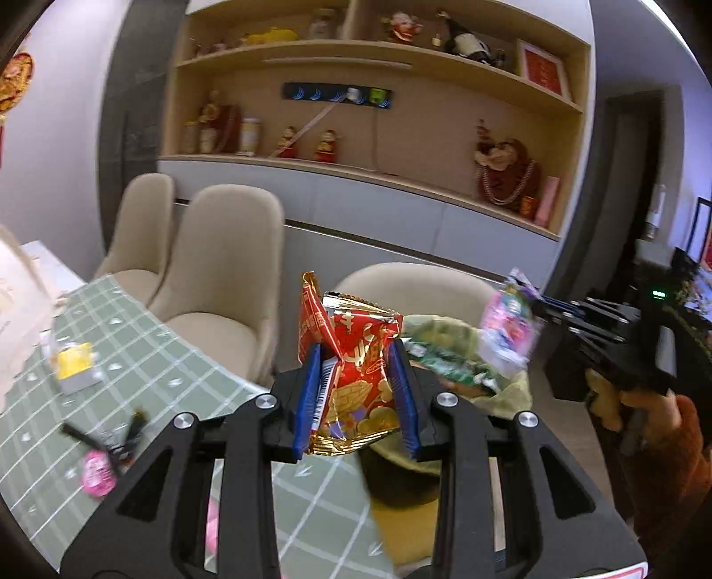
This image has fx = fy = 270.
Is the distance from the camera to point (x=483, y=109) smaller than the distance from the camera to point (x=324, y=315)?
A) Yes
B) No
B
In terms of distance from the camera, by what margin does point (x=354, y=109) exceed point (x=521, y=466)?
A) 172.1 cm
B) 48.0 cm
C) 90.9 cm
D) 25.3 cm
C
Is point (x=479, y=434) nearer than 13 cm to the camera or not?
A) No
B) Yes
B
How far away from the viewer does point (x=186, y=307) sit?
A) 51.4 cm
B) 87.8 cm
B
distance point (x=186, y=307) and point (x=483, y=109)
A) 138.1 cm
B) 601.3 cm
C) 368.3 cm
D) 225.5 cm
A
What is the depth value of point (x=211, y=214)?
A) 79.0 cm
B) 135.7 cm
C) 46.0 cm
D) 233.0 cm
A
